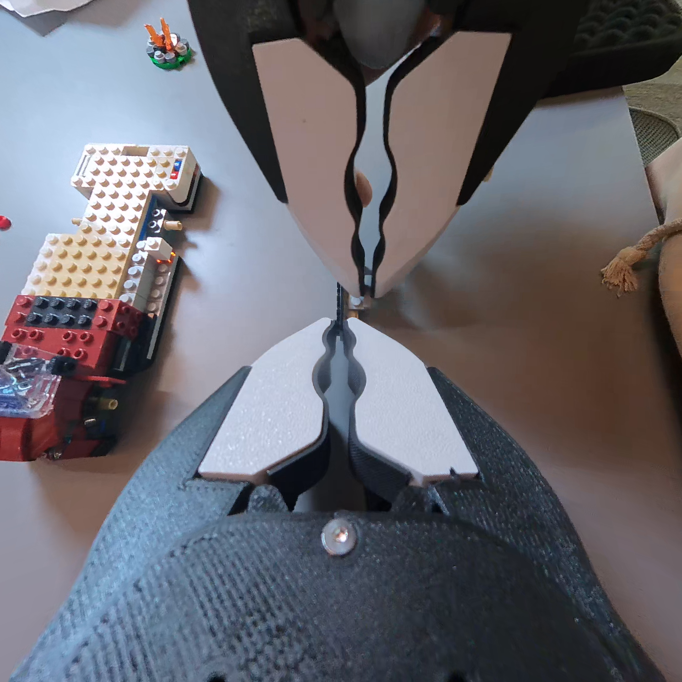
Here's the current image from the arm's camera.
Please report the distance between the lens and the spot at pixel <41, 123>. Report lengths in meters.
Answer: Depth: 0.21 meters.
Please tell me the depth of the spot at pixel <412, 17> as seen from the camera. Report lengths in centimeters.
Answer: It's about 8 centimeters away.
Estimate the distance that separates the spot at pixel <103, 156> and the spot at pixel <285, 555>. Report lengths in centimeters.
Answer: Roughly 24 centimeters in a straight line.
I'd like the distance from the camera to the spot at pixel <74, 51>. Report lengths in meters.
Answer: Somewhere near 0.23 meters.
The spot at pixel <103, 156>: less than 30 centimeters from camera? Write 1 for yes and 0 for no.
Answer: 1
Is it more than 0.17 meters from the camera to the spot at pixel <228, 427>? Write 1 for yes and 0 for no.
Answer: 0
